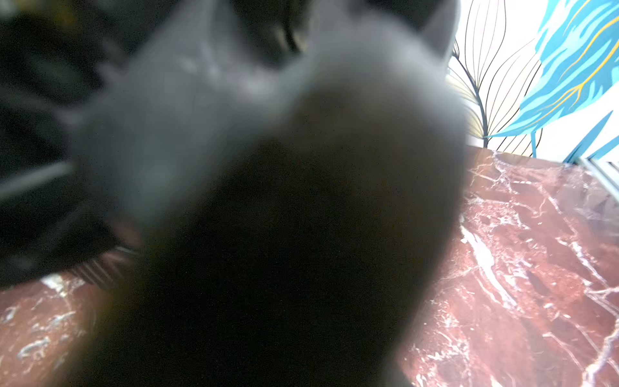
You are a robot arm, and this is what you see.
- measured depth of the spot at 558,69: 16.8 in
- camera-to-spot at 481,331 distance: 7.2 in
- the spot at 528,313 range from camera: 7.7 in
- distance from camera to the spot at 532,32: 16.7 in
- greater camera distance (the spot at 507,175, the spot at 256,333): the spot at 507,175
